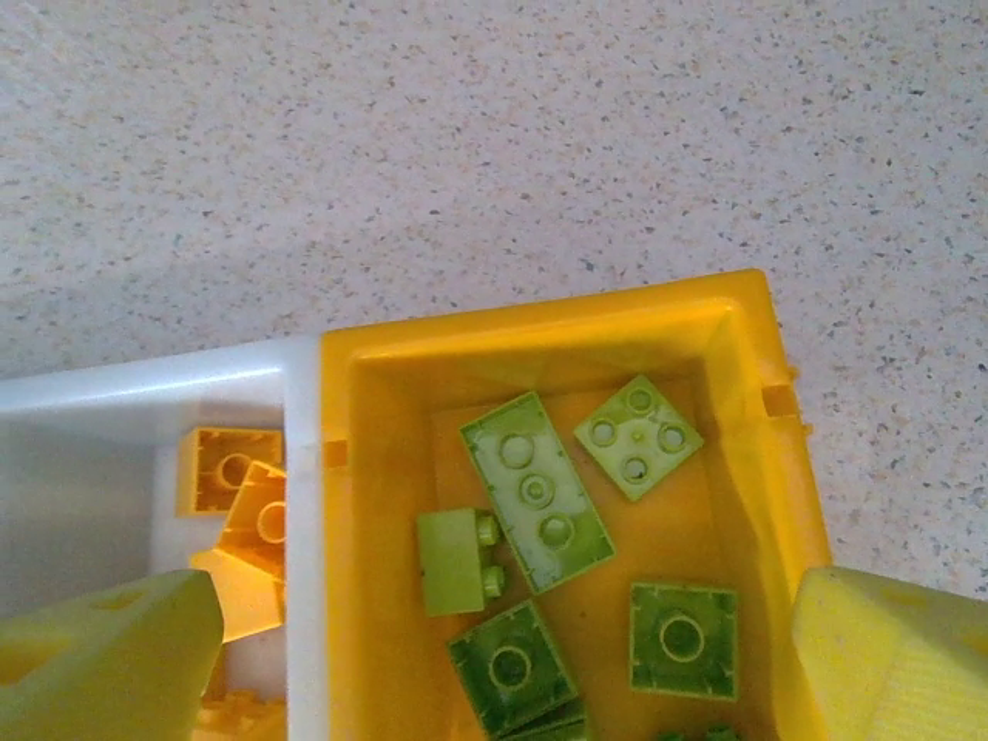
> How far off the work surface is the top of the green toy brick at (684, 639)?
2.8 cm
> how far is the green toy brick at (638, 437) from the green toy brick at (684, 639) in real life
6.4 cm
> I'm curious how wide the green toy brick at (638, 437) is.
3.1 cm
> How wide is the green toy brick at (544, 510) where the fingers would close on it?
3.0 cm
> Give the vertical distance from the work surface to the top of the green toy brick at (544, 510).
2.2 cm
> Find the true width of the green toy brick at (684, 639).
3.1 cm
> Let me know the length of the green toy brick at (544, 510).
6.2 cm
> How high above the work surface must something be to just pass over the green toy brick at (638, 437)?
2.3 cm
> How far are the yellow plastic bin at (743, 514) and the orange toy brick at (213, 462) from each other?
18.1 cm
